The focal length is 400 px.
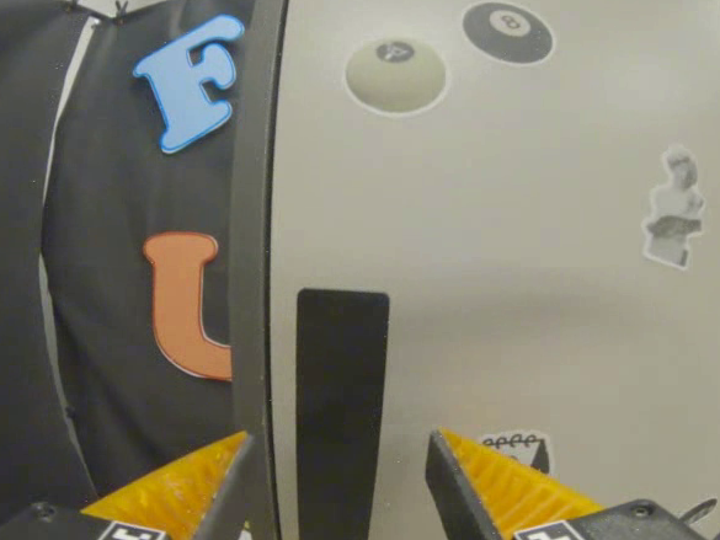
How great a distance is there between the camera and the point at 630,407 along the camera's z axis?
149 mm

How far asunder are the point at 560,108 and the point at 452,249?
0.091 meters

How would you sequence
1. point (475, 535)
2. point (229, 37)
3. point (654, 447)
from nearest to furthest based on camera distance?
1. point (475, 535)
2. point (654, 447)
3. point (229, 37)

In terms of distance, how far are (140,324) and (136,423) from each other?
27.5cm

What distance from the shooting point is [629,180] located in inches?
5.81

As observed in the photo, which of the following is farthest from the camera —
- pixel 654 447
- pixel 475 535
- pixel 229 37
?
pixel 229 37

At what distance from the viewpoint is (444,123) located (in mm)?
162

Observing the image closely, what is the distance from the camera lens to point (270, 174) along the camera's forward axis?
17.8cm

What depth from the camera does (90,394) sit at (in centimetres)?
78.5

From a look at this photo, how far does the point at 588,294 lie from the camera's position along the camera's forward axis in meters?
0.153

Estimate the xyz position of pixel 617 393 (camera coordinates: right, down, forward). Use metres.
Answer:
(0.120, 0.062, 0.151)

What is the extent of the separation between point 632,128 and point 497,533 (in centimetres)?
19.0

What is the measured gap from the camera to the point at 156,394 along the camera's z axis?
2.498 feet

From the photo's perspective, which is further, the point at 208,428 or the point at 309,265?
the point at 208,428

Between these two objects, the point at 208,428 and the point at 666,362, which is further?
the point at 208,428

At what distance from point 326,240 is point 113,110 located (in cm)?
96.7

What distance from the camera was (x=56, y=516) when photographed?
2.16 inches

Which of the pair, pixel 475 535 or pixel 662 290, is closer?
pixel 475 535

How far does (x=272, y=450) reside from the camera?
17.7 centimetres

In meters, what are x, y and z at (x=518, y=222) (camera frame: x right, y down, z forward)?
(0.066, -0.023, 0.158)

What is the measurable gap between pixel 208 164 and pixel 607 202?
78.3 cm

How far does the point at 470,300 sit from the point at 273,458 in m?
0.129

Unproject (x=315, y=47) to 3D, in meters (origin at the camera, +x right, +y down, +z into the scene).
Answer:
(-0.020, -0.127, 0.170)
